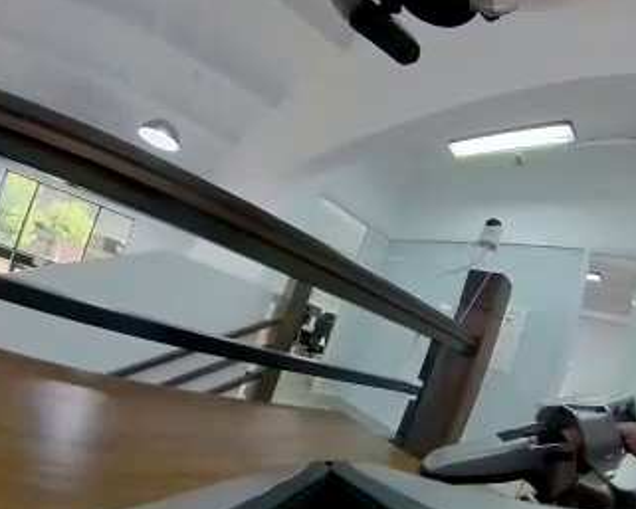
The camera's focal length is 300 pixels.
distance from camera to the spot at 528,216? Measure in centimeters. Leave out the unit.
270
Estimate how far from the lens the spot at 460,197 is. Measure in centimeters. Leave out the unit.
324
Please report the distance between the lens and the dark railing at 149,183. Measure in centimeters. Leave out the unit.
40
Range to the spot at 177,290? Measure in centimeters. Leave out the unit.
176
